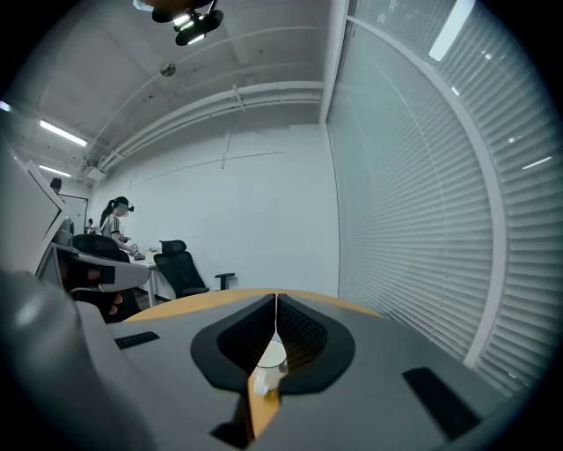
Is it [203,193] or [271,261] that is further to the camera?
[203,193]

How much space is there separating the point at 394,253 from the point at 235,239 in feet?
4.757

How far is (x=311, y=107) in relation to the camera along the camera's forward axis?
1.678 meters

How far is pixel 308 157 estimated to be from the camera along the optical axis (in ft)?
5.096

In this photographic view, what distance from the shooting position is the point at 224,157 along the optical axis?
167.7 centimetres

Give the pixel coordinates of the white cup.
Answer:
[271, 359]

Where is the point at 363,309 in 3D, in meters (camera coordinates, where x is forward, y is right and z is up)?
(0.459, 0.365, -0.351)

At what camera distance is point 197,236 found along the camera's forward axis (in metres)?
1.562

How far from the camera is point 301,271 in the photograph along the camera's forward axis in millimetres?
1397

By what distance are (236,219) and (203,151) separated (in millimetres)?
1265

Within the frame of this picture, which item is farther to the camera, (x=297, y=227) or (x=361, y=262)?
(x=297, y=227)

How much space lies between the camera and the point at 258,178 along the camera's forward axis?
1580mm

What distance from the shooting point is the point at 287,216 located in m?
1.486

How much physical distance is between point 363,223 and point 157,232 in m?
2.542

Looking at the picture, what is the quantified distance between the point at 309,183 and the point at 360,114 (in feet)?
3.031

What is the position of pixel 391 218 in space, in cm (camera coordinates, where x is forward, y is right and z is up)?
(49.4, 51.3, 4.2)

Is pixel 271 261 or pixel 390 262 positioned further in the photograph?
pixel 271 261

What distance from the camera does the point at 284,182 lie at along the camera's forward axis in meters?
1.540
